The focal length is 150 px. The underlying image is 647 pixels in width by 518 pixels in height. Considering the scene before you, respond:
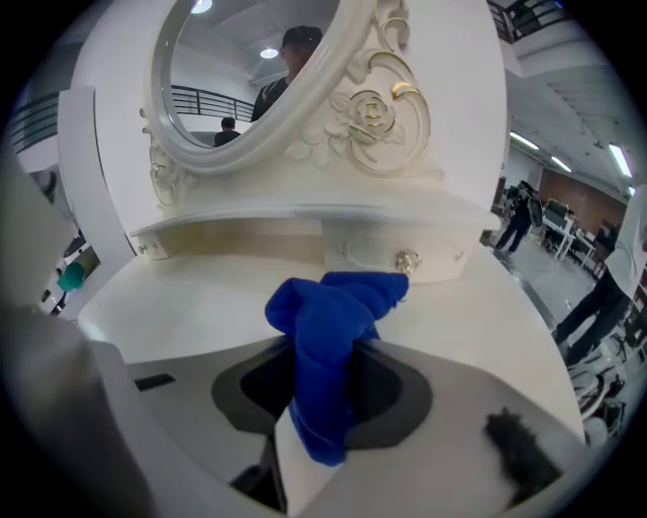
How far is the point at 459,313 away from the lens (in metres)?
0.124

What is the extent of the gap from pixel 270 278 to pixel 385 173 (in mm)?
220

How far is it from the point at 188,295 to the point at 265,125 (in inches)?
10.77

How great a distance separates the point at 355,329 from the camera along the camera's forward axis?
0.085 metres

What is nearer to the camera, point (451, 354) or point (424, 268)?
point (451, 354)

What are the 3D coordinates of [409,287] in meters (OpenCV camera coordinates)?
(0.097, 0.031, 0.160)

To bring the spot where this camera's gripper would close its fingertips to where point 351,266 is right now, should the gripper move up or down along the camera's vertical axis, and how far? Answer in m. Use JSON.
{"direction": "up", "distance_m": 0.046}

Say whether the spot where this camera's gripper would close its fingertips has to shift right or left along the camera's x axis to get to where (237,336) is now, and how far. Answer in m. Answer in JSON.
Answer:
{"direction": "left", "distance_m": 0.079}

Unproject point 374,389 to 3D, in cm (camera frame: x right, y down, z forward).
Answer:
(2.6, 6.9, 6.5)

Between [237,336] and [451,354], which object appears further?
[237,336]

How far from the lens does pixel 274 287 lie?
7.07 inches

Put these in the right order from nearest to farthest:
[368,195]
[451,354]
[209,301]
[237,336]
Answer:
1. [451,354]
2. [237,336]
3. [209,301]
4. [368,195]

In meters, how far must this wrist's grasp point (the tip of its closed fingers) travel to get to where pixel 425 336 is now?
0.097

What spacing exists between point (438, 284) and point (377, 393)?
0.491ft

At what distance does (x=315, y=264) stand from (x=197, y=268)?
0.706ft

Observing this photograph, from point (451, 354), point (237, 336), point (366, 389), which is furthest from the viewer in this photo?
point (237, 336)

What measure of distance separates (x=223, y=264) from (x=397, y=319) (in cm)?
26.2

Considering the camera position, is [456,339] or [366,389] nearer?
[366,389]

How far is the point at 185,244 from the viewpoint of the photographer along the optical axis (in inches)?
12.26

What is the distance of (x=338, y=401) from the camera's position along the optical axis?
0.251 ft

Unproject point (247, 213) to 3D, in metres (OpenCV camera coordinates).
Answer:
(-0.083, -0.050, 0.148)

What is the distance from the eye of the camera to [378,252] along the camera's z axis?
0.145 metres

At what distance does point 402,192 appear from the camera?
8.05 inches

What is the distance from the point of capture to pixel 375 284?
0.321 feet

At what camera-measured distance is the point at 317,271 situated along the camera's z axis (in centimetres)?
19.7

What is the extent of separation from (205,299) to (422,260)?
26.1 centimetres

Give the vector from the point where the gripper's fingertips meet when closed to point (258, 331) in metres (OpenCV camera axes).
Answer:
(-0.058, 0.015, 0.026)
